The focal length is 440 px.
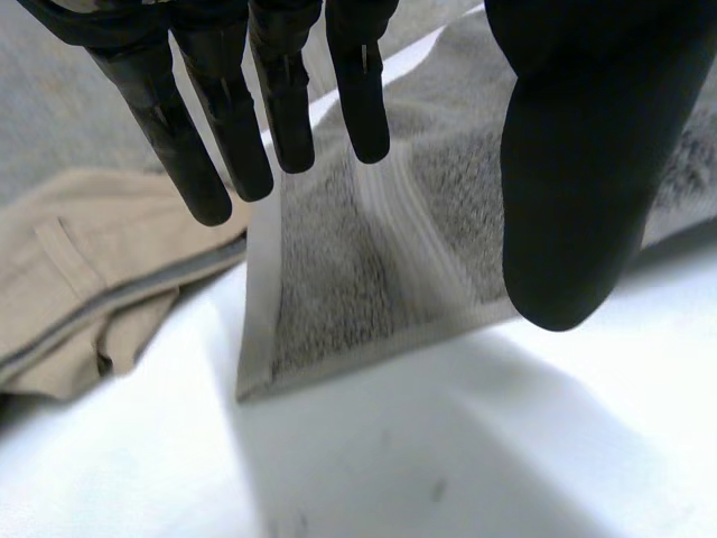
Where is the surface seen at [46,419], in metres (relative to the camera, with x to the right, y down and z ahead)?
(-0.160, 0.075, 0.222)

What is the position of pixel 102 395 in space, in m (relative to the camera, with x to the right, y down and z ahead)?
(-0.133, 0.063, 0.225)

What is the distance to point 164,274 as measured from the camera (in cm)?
25.3

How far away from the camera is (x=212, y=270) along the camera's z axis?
271mm

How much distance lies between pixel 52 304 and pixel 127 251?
46 millimetres

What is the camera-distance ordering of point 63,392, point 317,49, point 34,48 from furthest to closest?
point 317,49 → point 34,48 → point 63,392

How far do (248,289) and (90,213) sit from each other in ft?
0.349

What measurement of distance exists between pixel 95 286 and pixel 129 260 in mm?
23

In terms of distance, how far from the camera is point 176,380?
0.217m

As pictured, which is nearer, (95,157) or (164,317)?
(164,317)

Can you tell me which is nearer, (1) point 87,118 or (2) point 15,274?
(2) point 15,274

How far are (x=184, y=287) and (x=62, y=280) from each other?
0.065m

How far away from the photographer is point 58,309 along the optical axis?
0.739 feet

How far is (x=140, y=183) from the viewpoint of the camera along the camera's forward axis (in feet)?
0.913

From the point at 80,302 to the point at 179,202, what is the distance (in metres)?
0.088

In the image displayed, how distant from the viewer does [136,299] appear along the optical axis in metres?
0.247

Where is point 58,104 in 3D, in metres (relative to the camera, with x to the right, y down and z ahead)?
(-0.356, -0.199, 0.515)

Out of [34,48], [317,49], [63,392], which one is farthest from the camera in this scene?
[317,49]

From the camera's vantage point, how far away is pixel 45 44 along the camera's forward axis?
49.1cm

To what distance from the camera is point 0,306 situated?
8.84 inches

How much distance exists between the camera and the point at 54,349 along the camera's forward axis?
22.3 cm

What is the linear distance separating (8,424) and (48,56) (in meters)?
0.456
